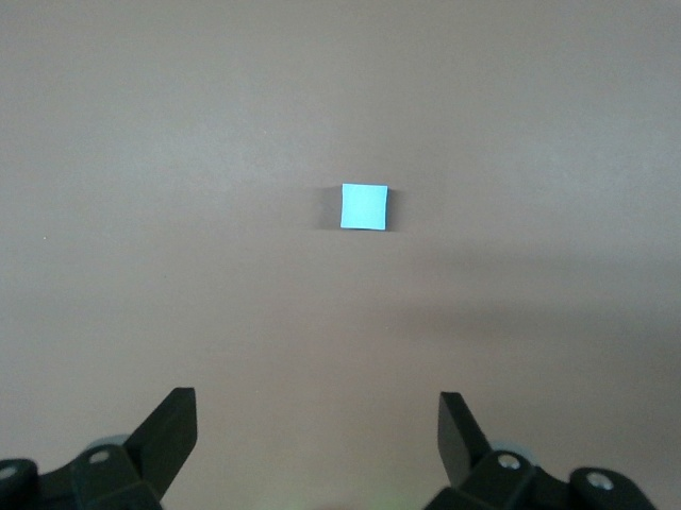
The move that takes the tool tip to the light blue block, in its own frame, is 0.04 metres to the right, 0.11 metres up and 0.40 metres forward.
